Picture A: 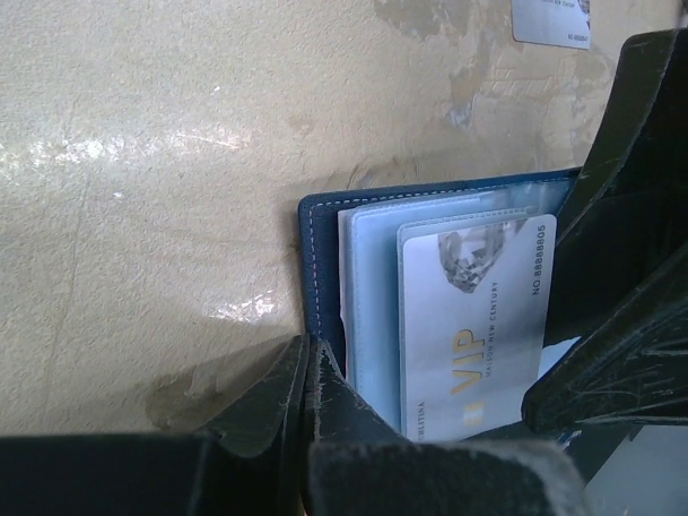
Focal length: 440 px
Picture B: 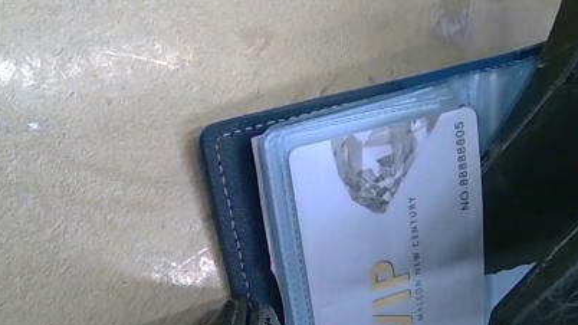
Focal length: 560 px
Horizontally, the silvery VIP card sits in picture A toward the right.
